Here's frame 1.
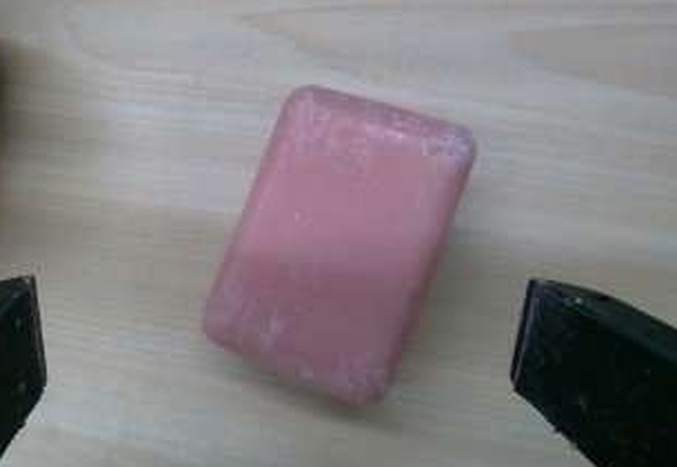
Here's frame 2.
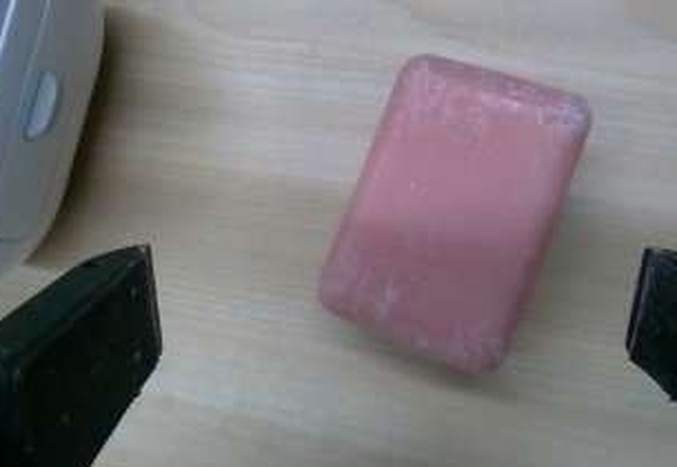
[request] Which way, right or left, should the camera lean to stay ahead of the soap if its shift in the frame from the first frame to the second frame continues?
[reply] right
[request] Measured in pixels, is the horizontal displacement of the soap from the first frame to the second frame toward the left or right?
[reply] right
